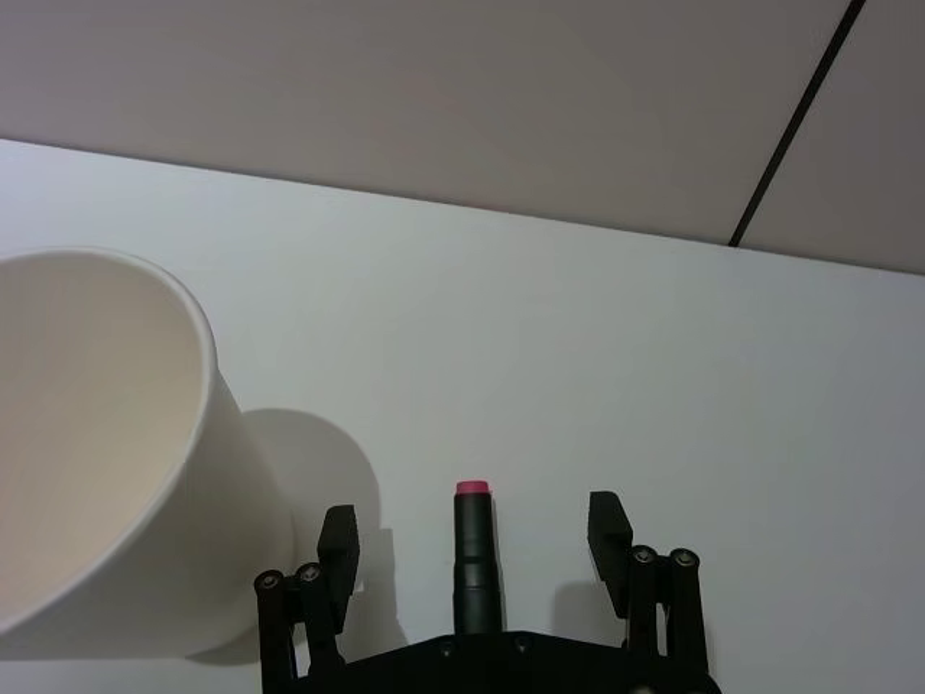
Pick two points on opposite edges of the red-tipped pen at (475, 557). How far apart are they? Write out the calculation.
Actual size ≈ 1.5 cm
Opposite edges: (454, 558), (498, 556)
Size in the image = √((498 - 454)² + (558 - 556)²) = 44 px
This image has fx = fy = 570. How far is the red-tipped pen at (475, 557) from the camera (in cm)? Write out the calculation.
Depth = focal length · actual size / size in the image = 570 · 1.5 / 44 = 19.4 cm
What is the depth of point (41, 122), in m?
0.335
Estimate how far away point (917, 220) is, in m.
0.236
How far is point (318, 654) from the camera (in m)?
0.121
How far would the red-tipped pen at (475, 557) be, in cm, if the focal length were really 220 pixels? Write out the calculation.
Depth = focal length · actual size / size in the image = 220 · 1.5 / 44 = 7.5 cm
